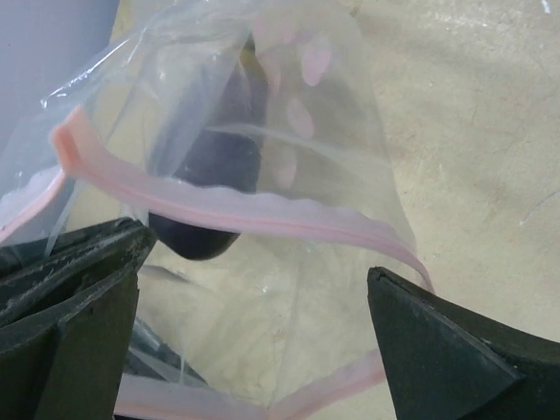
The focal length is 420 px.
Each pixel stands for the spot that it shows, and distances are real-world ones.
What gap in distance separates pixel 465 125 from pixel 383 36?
3.45 inches

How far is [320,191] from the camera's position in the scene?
0.310 m

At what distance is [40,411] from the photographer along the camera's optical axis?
7.9 centimetres

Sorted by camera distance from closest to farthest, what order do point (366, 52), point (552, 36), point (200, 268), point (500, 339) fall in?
point (500, 339)
point (552, 36)
point (366, 52)
point (200, 268)

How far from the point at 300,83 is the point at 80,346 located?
262 millimetres

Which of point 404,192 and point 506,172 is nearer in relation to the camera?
point 506,172

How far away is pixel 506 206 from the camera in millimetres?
261

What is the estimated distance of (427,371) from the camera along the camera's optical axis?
0.101 metres

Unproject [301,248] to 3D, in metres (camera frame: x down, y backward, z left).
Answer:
(0.031, -0.341, -0.017)

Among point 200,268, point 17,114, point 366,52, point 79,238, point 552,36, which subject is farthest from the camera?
point 17,114

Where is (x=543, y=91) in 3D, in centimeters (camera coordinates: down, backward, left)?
(-6.9, -24.9, -15.3)

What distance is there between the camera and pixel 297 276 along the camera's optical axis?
1.126 feet

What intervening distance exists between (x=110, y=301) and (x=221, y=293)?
0.276m

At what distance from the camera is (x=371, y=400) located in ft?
1.017

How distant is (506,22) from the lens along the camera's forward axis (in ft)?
0.848

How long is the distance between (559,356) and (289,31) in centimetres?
29.9

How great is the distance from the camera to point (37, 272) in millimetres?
126

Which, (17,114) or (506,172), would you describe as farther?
(17,114)

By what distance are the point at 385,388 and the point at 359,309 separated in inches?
2.33

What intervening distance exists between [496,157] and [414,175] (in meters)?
0.050

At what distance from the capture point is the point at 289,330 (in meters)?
0.348

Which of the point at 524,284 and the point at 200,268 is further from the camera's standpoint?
the point at 200,268

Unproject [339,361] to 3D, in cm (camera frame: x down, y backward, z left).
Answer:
(11.7, -32.3, -4.6)
